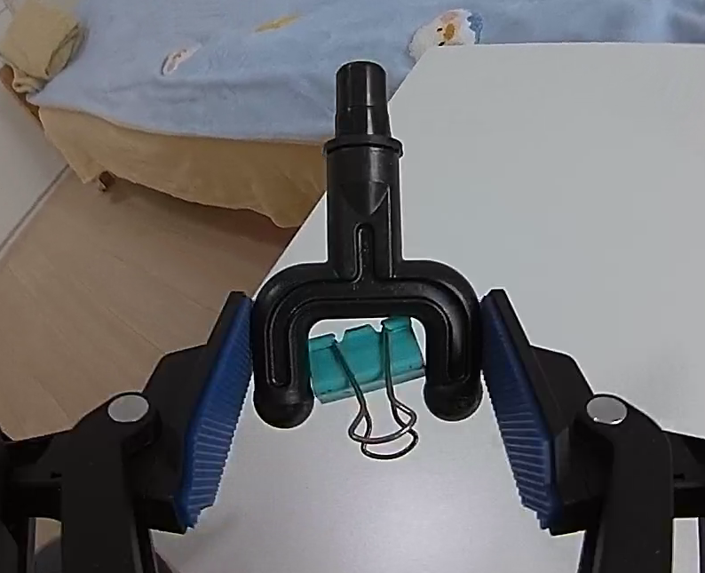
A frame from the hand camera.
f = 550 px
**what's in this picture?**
a gripper with blue pads holds a black forked plastic part over a white table with a teal binder clip on it, next to a bed with a light blue cover.

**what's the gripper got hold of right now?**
a black forked plastic piece

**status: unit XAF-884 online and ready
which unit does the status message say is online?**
it says unit XAF-884 is online.

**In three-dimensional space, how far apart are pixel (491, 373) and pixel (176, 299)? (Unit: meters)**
1.147 m.

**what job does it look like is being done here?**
picking up or placing a black plastic part

